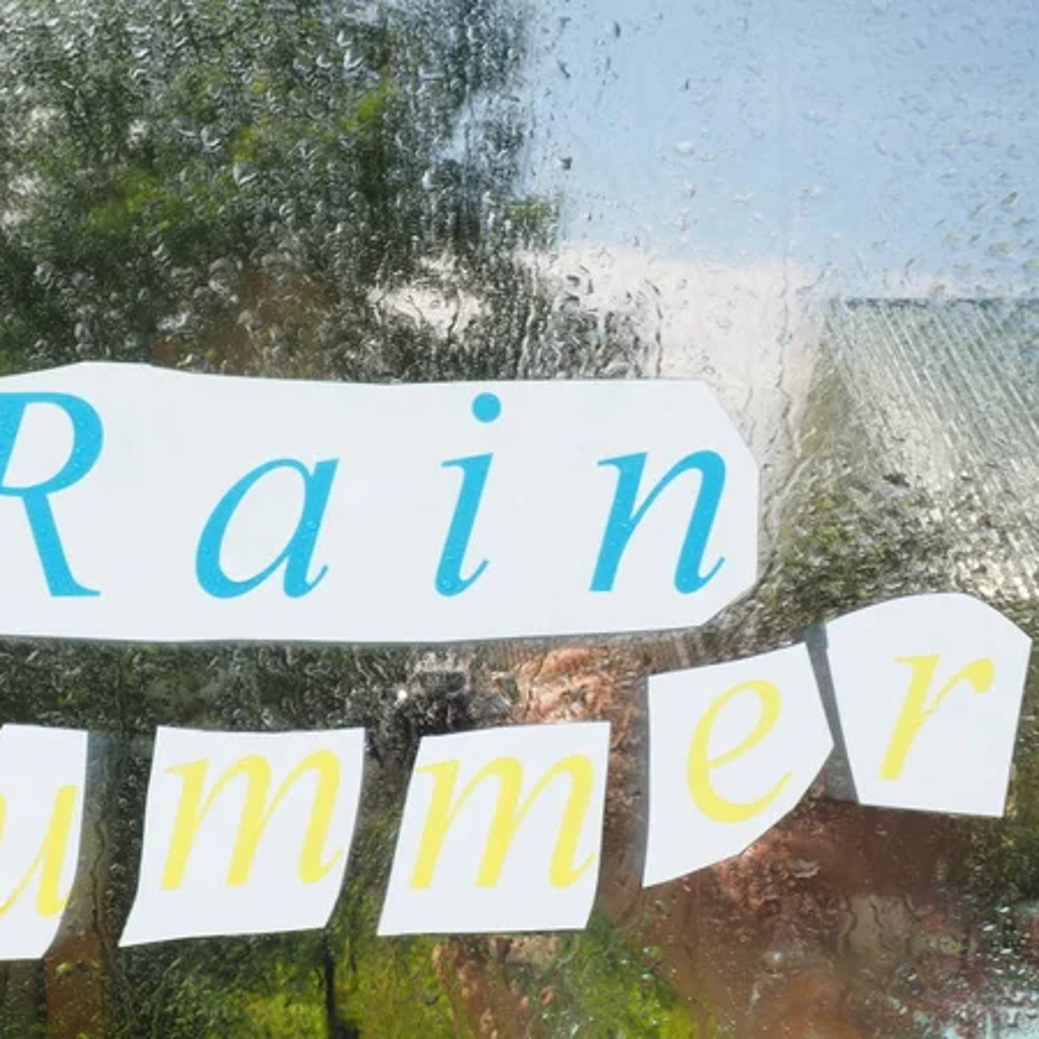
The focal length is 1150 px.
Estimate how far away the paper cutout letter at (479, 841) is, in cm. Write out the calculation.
Endpoints: (399, 828), (602, 828)
Real size ≈ 5.8 cm
Apparent size = 602 - 399 = 203 px
Distance from the camera = focal length · real size / apparent size = 1150 · 5.8 / 203 = 32.9 cm
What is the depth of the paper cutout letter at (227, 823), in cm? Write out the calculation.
Endpoints: (143, 832), (354, 832)
Real size ≈ 6.0 cm
Apparent size = 354 - 143 = 211 px
Distance from the camera = focal length · real size / apparent size = 1150 · 6.0 / 211 = 32.7 cm
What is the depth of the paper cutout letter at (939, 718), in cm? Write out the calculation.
Endpoints: (927, 594), (927, 812)
Real size ≈ 6.4 cm
Apparent size = 812 - 594 = 218 px
Distance from the camera = focal length · real size / apparent size = 1150 · 6.4 / 218 = 33.8 cm
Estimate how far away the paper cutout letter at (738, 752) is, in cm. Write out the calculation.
Endpoints: (804, 645), (643, 885)
Real size ≈ 8.3 cm
Apparent size = √((804 - 643)² + (885 - 645)²) = 289 px
Distance from the camera = focal length · real size / apparent size = 1150 · 8.3 / 289 = 33.0 cm
